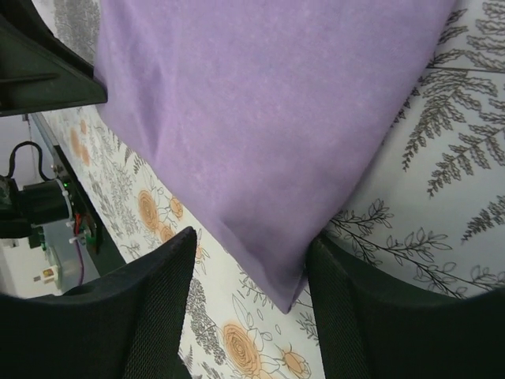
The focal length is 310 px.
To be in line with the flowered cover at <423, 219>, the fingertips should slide 6cm right.
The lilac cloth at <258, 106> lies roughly 6cm from the fingertips.
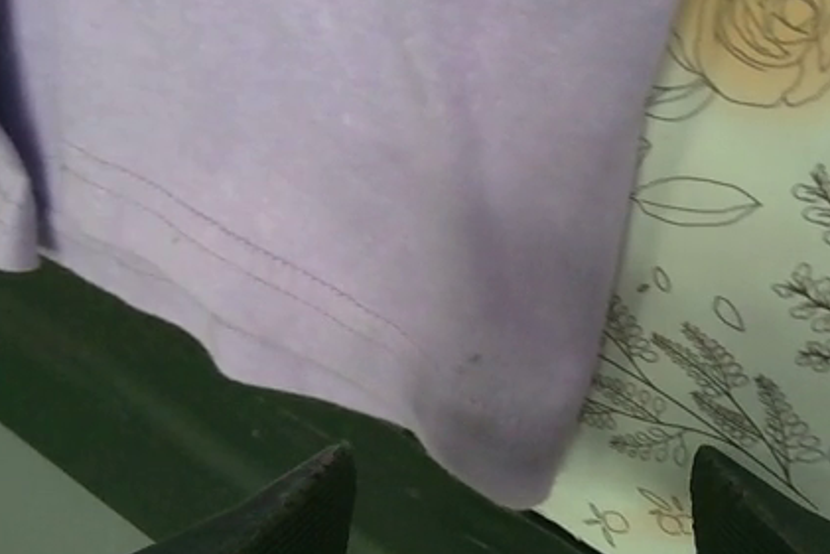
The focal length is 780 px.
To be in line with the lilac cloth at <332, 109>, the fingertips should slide 4cm left.
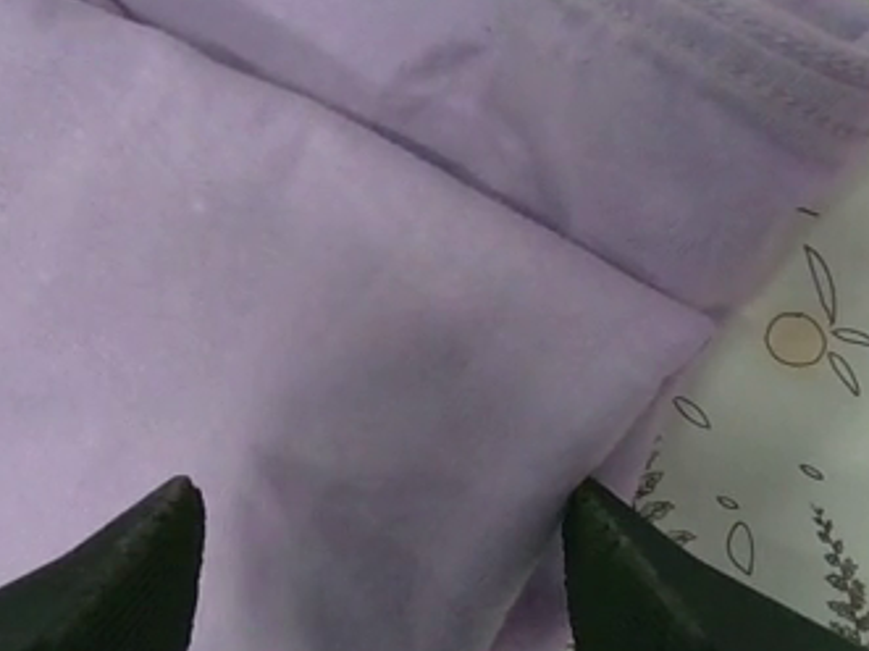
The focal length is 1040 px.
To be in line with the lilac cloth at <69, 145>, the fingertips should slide 5cm left.
